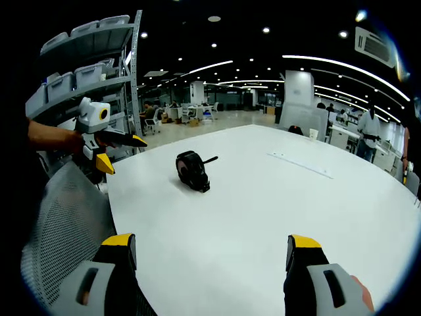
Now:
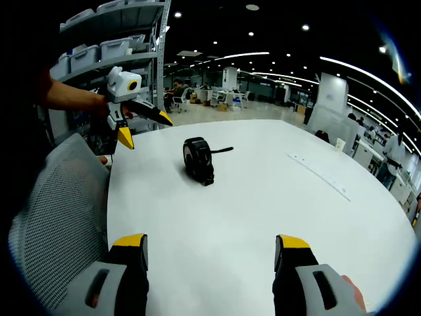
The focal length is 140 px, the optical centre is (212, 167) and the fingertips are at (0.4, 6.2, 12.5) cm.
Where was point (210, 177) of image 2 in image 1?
[206, 184]
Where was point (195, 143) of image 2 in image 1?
[187, 157]
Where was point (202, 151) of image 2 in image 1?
[196, 162]
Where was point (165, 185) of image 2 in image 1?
[166, 199]
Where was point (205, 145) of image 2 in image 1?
[197, 157]
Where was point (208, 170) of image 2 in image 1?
[203, 178]
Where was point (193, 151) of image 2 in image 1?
[188, 164]
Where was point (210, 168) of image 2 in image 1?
[205, 176]
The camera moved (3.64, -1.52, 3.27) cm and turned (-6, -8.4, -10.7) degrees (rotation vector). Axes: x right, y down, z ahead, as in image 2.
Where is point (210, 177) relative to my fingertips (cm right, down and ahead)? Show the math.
In image 1: (206, 184)
Lens distortion: small
Corrected for the turn = (206, 184) rotated by (6, 8.4, 10.7) degrees = (225, 170)
Disparity in x = 225 - 210 = 15 px
Pixels from centre = 225 - 212 = 13 px
Depth = (focal length * move right - pixels from centre * move ahead) / disparity = (140 * 3.64 - 13 * 3.27) / 15 = (509.6 - 42.51) / 15 = 467.09 / 15 = 31.1 cm
Right of the camera = (x - centre x) * depth / focal length = (210 - 212) * 31.1 / 140 = -0.4 cm
Down from the camera = (y - centre y) * depth / focal length = (177 - 167) * 31.1 / 140 = 2.2 cm
From the fingertips = (right, down, depth) - fingertips = (-0.4, 2.2, 31.1) - (0.4, 6.2, 12.5) = (-0.8, -4.0, 18.6) cm
Between the fingers? no
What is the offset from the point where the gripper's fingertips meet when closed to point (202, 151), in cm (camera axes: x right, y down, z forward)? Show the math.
In image 1: (196, 162)
Lens distortion: small
Corrected for the turn = (196, 162) rotated by (6, 8.4, 10.7) degrees = (219, 146)
Disparity in x = 219 - 202 = 17 px
Pixels from centre = 219 - 212 = 7 px
Depth = (focal length * move right - pixels from centre * move ahead) / disparity = (140 * 3.64 - 7 * 3.27) / 17 = (509.6 - 22.89) / 17 = 486.71 / 17 = 28.6 cm
Right of the camera = (x - centre x) * depth / focal length = (202 - 212) * 28.6 / 140 = -2.0 cm
Down from the camera = (y - centre y) * depth / focal length = (151 - 167) * 28.6 / 140 = -3.3 cm
From the fingertips = (right, down, depth) - fingertips = (-2.0, -3.3, 28.6) - (0.4, 6.2, 12.5) = (-2.4, -9.5, 16.1) cm
Between the fingers? no
